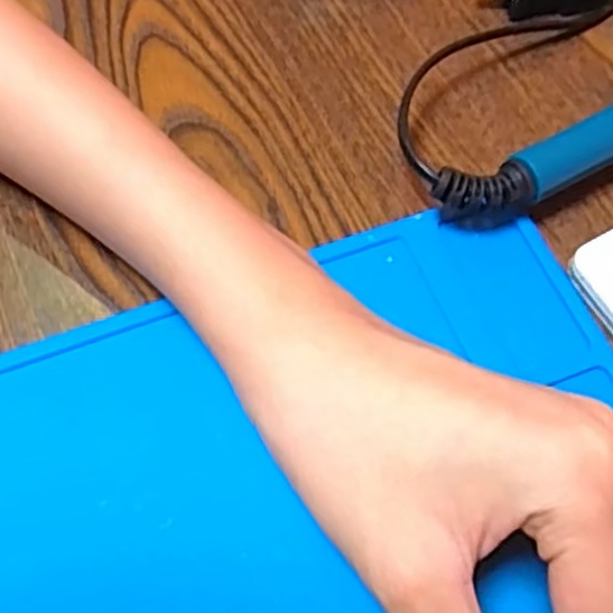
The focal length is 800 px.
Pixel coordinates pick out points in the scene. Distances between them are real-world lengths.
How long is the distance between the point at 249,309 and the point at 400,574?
0.231ft

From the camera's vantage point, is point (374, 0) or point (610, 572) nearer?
point (610, 572)

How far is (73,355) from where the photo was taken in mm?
246

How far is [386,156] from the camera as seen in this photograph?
0.931 feet

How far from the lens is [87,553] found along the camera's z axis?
0.22 m

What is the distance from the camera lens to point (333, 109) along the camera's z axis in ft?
0.96

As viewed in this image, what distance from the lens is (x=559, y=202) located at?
10.69 inches

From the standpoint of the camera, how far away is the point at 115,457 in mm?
232

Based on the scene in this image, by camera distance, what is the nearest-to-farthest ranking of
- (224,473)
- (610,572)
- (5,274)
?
(610,572) → (224,473) → (5,274)

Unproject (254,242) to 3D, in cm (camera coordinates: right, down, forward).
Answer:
(-1.4, -1.7, 21.2)

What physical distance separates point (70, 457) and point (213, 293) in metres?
0.07

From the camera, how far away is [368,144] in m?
0.29

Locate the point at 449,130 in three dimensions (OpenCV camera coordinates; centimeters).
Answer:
(5.2, -6.4, 28.9)

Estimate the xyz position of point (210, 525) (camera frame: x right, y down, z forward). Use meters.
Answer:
(-0.026, 0.059, 0.222)

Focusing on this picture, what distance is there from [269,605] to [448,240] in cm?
12.7

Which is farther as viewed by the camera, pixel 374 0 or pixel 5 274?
pixel 374 0

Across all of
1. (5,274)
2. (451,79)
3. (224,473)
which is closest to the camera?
(224,473)

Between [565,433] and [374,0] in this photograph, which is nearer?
[565,433]

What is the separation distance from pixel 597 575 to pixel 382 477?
0.159 feet

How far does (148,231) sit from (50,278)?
66mm

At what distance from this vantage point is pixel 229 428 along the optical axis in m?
0.23

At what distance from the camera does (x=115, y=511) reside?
22.5 centimetres

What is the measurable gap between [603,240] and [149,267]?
0.462 ft
